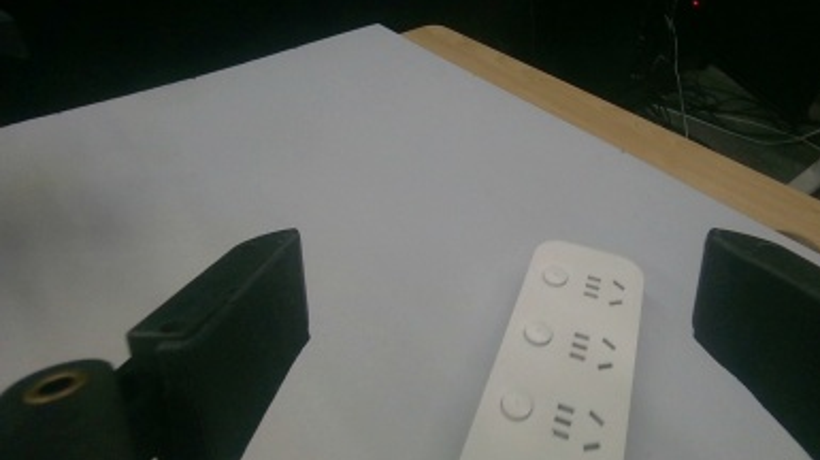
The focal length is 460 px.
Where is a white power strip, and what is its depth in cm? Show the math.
Pixel: (554, 375)
Opposite edges: (497, 357), (634, 374)
Span in the image = sqrt((634 - 497)**2 + (374 - 357)**2) = 138 px
True span ~ 6.7 cm
Distance from the camera = focal length * true span / span in the image = 460 * 6.7 / 138 = 22.3 cm
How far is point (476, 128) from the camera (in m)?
0.441
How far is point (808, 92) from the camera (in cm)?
135.3
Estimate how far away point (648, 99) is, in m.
1.960
